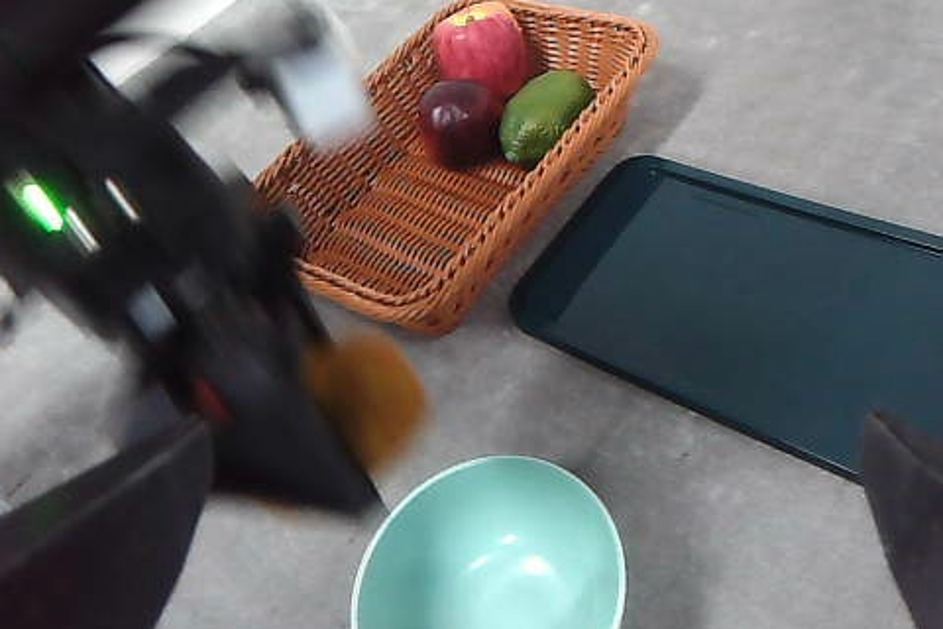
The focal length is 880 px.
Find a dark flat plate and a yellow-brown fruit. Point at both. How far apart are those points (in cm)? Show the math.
Dark flat plate: at (775, 311), depth ≈ 50.6 cm
Yellow-brown fruit: at (368, 401), depth ≈ 30.1 cm
Offset in the image plane ≈ 19.4 cm
Depth offset = 50.6 − 30.1 = 20.5 cm
Distance = √(offset in the image plane² + depth offset²) = √(19.4² + 20.5²) = 28.2 cm
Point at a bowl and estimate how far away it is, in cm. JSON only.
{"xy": [490, 588], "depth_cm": 43.1}
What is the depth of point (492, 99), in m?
0.617
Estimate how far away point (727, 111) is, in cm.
63.9
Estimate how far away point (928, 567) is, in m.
0.104
